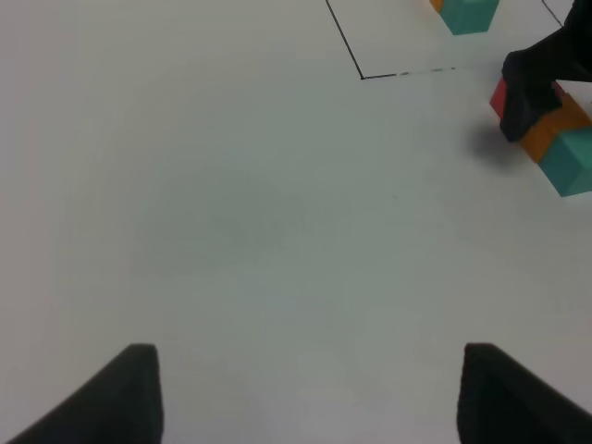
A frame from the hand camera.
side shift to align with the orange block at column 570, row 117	right by 21.3 centimeters
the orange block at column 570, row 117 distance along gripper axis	34.6 centimeters
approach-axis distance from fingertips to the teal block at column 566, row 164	32.2 centimeters
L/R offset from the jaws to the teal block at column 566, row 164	right by 20.5 centimeters
